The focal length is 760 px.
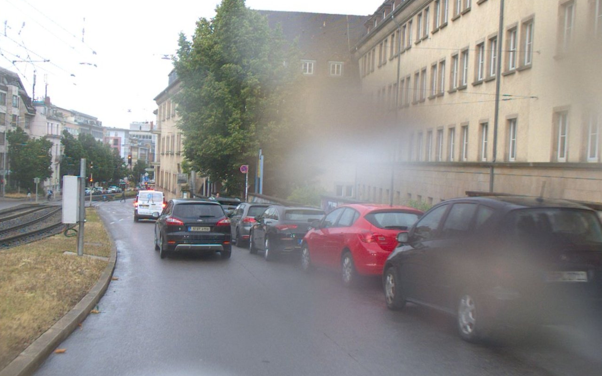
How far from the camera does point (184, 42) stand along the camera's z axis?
175 feet

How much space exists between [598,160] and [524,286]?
19.6 metres

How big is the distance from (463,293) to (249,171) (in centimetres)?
3305

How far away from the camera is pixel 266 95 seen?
165ft

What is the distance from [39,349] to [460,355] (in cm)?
414

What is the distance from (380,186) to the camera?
6219 cm

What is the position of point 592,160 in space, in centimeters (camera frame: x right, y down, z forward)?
(1005, -91, 2655)

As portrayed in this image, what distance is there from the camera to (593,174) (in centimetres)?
2584

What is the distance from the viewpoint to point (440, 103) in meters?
45.1

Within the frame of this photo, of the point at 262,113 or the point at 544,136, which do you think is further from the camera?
the point at 262,113

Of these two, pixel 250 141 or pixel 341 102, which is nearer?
pixel 250 141

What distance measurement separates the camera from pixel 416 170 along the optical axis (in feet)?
165

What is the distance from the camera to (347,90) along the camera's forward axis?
2871 inches

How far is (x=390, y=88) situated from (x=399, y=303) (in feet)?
166

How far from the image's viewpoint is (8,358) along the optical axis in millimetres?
6342

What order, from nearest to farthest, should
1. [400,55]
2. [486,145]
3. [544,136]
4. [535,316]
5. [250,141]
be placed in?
[535,316], [544,136], [486,145], [250,141], [400,55]

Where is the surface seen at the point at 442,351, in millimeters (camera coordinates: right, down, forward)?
(1454, 1609, 7841)

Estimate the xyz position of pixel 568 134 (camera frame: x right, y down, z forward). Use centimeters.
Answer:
(983, -189, 2827)

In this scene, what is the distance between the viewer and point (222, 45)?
52.6 meters

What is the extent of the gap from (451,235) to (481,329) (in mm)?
1445

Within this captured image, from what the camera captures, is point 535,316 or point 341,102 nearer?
point 535,316

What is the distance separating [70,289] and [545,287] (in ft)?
21.4

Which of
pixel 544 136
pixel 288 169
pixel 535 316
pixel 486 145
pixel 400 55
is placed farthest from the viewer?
pixel 400 55
